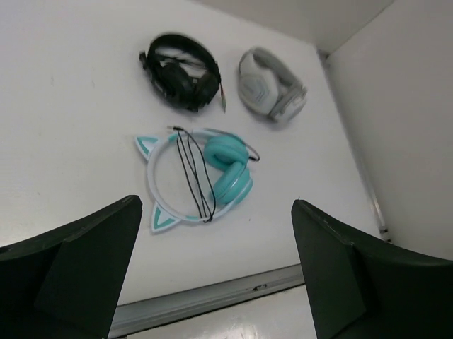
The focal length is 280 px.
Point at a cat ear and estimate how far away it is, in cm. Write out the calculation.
Location: (145, 143)
Opposite edges: (135, 138), (153, 149)
Apparent size = sqrt((153 - 135)**2 + (149 - 138)**2) = 21 px
Real size ~ 3.6 cm
Depth = focal length * real size / apparent size = 280 * 3.6 / 21 = 48.0 cm
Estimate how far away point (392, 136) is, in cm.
84.8
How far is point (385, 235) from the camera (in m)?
0.821
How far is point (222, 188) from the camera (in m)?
0.499
